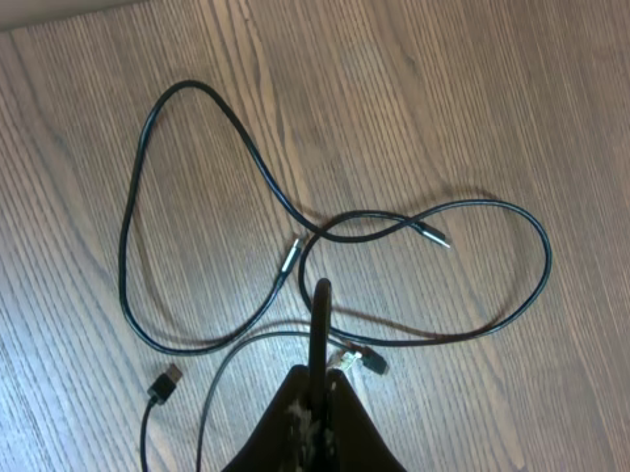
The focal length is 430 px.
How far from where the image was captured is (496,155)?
1.232 feet

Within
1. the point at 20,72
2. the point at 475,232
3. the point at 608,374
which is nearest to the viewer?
the point at 20,72

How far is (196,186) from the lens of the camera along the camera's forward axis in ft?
1.087

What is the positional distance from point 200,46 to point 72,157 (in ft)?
0.418

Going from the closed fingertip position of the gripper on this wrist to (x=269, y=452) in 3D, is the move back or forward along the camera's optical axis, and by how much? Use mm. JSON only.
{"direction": "back", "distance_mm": 37}

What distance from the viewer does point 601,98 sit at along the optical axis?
39.3cm

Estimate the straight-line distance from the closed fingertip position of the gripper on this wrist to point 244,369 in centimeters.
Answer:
26.3

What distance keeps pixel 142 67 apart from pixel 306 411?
1.051 feet

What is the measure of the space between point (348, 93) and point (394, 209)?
4.05 inches

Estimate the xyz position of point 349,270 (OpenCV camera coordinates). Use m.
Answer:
(0.029, 0.029, 0.354)

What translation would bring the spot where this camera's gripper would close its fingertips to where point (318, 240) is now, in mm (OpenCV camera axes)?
(2, -30, 254)

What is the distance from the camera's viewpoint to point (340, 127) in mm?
350

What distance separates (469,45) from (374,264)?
0.684 feet

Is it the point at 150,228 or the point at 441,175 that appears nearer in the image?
the point at 150,228

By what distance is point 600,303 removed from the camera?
1.304ft

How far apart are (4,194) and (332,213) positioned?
24.3 cm

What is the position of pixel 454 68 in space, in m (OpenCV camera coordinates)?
(0.121, -0.145, 0.367)

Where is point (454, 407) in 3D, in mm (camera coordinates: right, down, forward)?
(124, 152, 374)

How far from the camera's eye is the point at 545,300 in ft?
1.270

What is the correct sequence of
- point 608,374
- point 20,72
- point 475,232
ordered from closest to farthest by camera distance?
1. point 20,72
2. point 475,232
3. point 608,374

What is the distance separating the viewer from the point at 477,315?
1.232 ft

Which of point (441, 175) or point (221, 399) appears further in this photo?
point (441, 175)

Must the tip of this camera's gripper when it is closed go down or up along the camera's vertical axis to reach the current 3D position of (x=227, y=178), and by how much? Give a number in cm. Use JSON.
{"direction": "up", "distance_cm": 7.9}

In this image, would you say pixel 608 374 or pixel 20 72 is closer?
pixel 20 72

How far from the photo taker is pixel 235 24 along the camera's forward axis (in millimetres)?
334

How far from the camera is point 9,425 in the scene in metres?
0.313

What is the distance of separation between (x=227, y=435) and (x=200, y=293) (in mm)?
117
